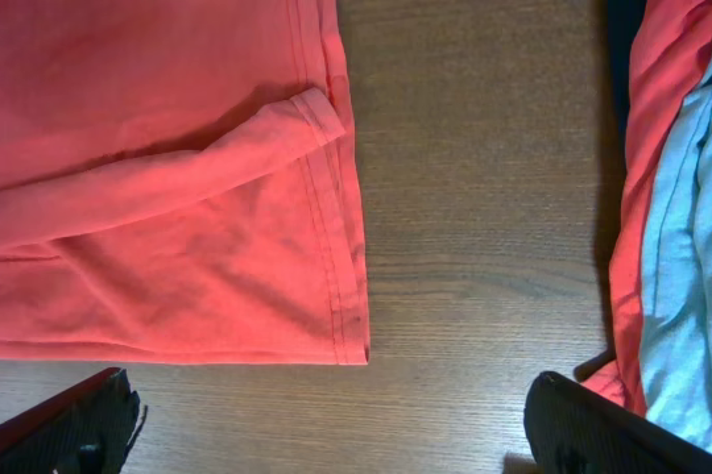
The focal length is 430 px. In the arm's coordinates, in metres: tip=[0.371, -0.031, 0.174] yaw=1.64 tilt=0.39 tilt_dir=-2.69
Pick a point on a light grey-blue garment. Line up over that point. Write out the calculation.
Light grey-blue garment: pixel (698, 248)
Spot straight below the gripper: (374, 272)
Error right in the image ≈ 0.167 m
Error up in the image ≈ 0.024 m
Image right, in the arm's axes = (cos(yaw), sin(yaw)) = (cos(1.64), sin(1.64)) = (-0.069, 0.998)
Image up, in the arm's axes = (-sin(yaw), cos(yaw)) = (-0.998, -0.069)
Move = error right · image right + error up · image up = 0.167 · (-0.069, 0.998) + 0.024 · (-0.998, -0.069) = (-0.035, 0.165) m
New position = tip + move = (0.371, -0.031) + (-0.035, 0.165) = (0.336, 0.134) m
Distance to move = √((-0.035)² + 0.165²) = 0.169 m
Already lined up (within 0.02 m)? 0.169 ≥ 0.02, so no
